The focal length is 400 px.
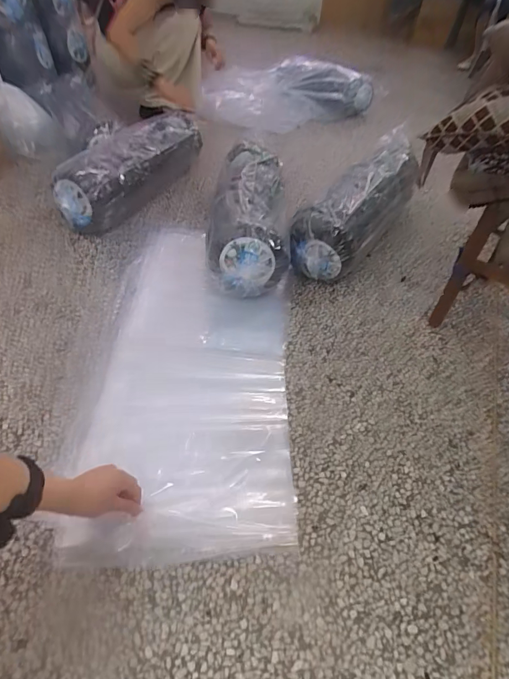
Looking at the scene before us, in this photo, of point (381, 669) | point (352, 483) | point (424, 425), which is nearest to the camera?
point (381, 669)

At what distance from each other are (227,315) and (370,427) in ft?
1.315

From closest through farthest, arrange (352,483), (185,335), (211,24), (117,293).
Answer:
(352,483) → (185,335) → (117,293) → (211,24)

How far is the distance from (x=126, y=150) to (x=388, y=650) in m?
1.224

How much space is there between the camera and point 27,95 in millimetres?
1405

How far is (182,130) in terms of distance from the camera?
1281 millimetres

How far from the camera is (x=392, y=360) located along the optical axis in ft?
2.809

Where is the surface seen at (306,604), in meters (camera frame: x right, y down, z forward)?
(0.070, 0.358, 0.541)

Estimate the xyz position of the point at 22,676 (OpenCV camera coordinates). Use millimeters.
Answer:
(-276, 401, 477)

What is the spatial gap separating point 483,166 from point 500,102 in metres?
0.087

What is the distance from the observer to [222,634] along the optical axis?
0.513 meters

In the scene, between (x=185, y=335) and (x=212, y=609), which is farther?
(x=185, y=335)

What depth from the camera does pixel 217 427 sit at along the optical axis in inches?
28.23

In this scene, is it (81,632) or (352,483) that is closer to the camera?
(81,632)

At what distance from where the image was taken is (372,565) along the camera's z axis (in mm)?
576

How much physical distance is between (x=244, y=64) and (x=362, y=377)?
1491mm

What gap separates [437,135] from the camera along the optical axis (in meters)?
0.630

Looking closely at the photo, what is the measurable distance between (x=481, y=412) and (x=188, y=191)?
3.497 ft

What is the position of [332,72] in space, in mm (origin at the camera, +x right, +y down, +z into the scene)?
(349, -1189, 1782)

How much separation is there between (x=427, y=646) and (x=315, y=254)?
741mm

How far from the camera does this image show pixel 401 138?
1251 mm

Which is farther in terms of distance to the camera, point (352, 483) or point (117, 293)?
point (117, 293)

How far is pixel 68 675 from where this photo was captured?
0.481 metres
